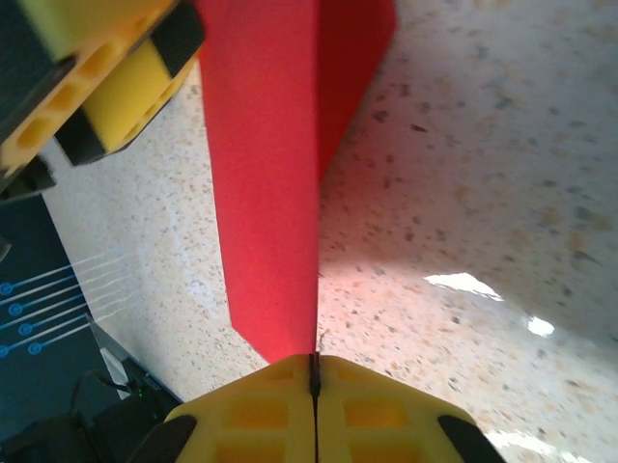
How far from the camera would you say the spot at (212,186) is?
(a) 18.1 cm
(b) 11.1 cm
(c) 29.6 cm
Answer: a
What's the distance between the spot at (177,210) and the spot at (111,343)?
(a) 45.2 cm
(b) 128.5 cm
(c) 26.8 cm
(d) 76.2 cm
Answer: a
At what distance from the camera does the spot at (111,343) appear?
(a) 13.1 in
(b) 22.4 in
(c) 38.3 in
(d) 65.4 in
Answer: b
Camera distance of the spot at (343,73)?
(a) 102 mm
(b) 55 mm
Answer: a
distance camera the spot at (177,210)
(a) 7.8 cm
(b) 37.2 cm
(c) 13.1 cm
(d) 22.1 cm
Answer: d
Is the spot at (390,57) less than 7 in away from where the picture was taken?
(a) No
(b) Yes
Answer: b
